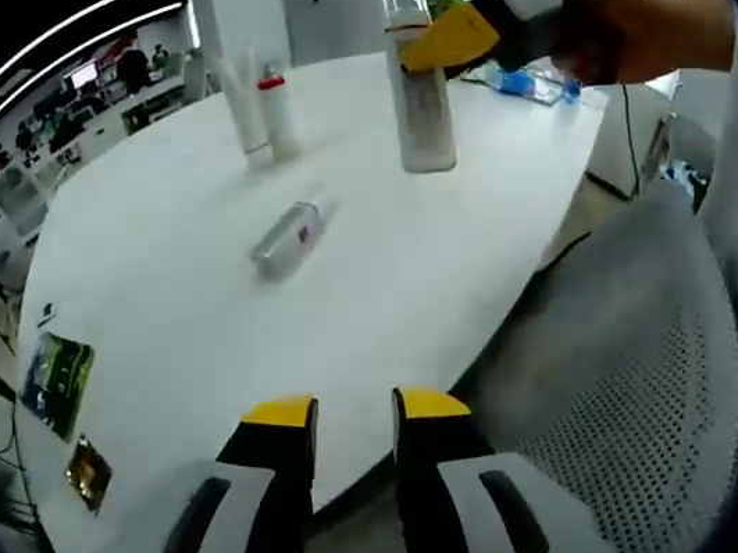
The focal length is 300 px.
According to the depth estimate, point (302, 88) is 73.5cm from the camera.
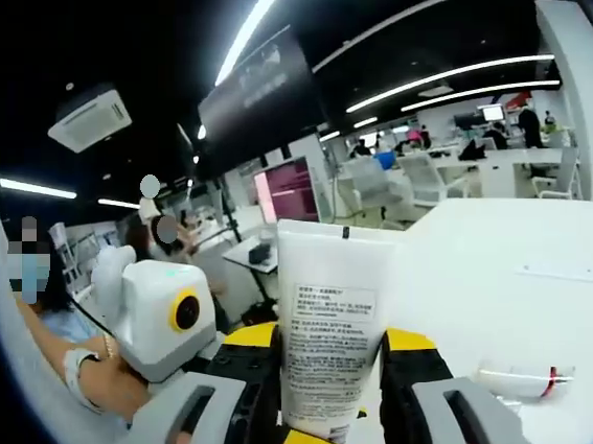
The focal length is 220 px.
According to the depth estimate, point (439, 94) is 369.6cm from the camera.
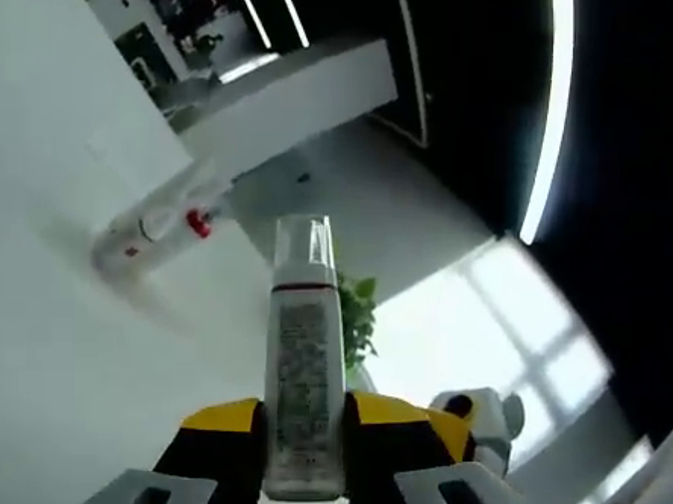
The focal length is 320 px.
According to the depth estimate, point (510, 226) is 277.8cm from the camera.
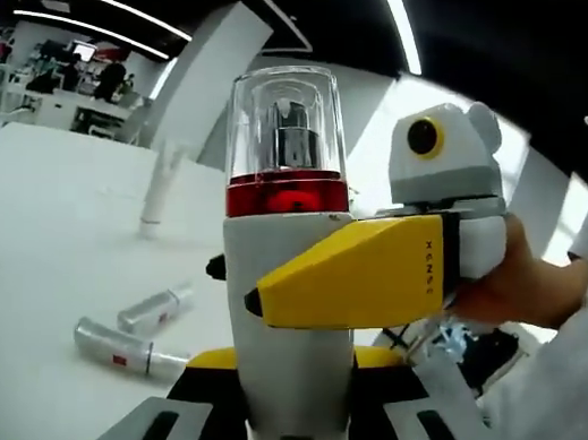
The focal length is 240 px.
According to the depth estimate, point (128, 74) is 378.0cm from the camera.
